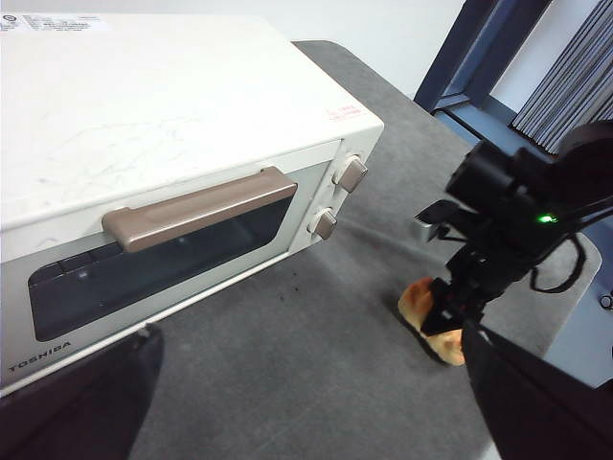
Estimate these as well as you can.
Rotate the picture 90 degrees anticlockwise: which edge, bottom or top, is the handle now closer to?
Answer:
Bottom.
Suppose the planner mirrors the frame horizontally. Which side, right or left, holds the handle?
Answer:
Right.
